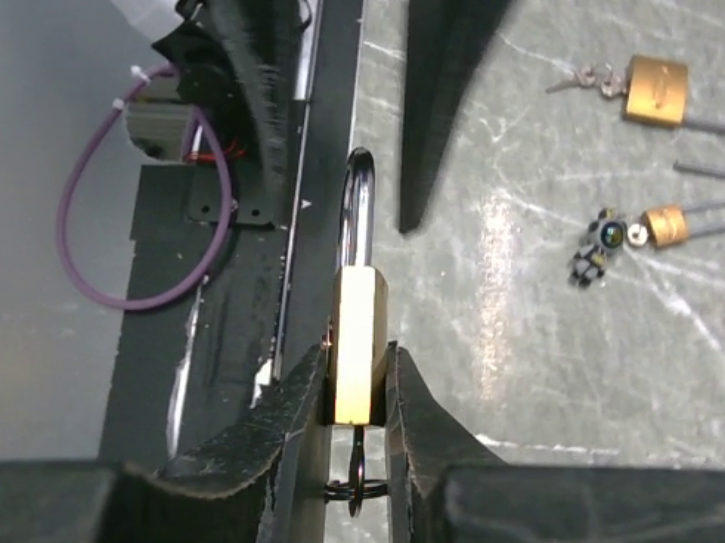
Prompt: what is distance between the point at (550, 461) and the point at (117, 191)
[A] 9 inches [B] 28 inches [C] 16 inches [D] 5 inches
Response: C

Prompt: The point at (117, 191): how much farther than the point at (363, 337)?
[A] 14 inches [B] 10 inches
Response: A

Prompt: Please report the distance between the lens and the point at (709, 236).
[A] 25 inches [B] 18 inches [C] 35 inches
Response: B

